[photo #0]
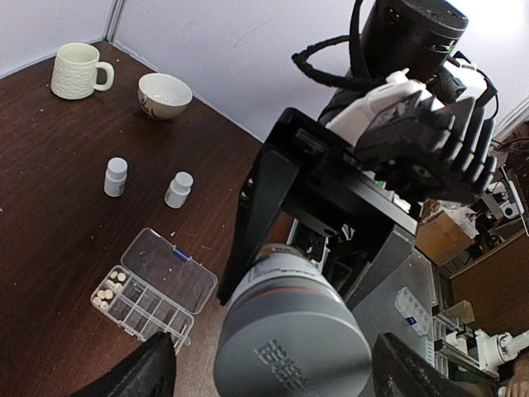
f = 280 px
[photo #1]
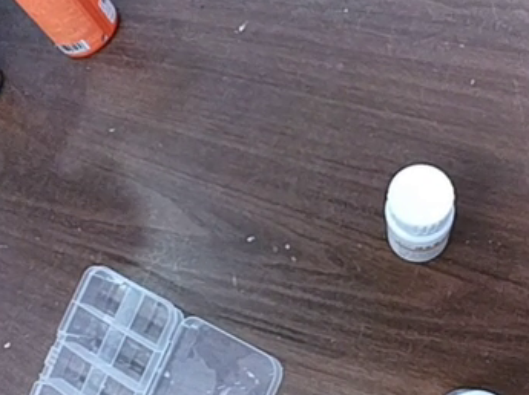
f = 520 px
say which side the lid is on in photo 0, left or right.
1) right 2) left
2
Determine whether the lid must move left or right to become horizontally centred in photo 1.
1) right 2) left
1
